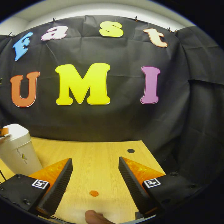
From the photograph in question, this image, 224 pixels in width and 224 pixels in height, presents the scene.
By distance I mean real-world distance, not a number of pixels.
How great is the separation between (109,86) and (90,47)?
1.218 ft

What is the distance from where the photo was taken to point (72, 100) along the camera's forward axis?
2.073ft

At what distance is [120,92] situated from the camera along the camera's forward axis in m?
0.667

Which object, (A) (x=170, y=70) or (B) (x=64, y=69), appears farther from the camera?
(A) (x=170, y=70)

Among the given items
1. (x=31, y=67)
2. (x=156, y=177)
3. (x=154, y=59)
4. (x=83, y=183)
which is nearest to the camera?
(x=156, y=177)

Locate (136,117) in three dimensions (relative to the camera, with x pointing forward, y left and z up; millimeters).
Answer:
(736, -187, -40)

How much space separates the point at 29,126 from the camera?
626 mm

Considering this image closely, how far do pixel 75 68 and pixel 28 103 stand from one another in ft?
1.585

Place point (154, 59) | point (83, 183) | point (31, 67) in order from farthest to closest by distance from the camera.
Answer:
point (154, 59)
point (31, 67)
point (83, 183)

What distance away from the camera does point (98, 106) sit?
2.200 ft

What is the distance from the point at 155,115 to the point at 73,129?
0.655 meters

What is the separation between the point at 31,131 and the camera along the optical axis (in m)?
0.643

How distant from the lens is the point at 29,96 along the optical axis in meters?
0.567

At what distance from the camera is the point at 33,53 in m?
0.480

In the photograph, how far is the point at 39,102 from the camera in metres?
0.596

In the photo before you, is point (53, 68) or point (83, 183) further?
point (53, 68)

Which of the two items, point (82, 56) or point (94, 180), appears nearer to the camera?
point (94, 180)

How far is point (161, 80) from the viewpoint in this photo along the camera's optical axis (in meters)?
0.695

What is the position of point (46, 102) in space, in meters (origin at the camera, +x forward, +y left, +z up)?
(0.607, 0.467, 0.080)

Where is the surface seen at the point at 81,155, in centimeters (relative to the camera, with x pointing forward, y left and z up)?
(58.6, 19.3, -33.5)

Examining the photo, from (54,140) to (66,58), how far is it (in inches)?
29.63

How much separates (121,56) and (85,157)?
0.830 m

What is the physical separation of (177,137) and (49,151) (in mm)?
1121
